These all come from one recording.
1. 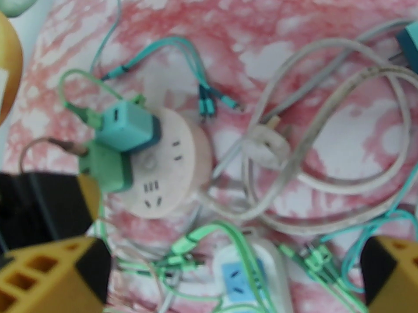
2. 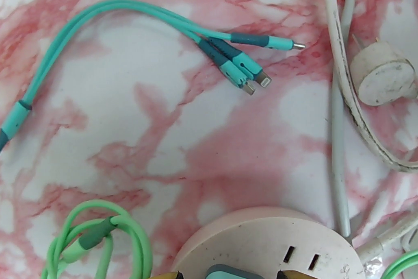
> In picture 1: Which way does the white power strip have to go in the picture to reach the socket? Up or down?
Up
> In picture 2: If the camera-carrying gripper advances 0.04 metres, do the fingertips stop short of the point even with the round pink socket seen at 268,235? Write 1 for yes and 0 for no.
0
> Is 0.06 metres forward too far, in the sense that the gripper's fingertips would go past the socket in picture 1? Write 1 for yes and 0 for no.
0
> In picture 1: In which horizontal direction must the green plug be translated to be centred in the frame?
Right
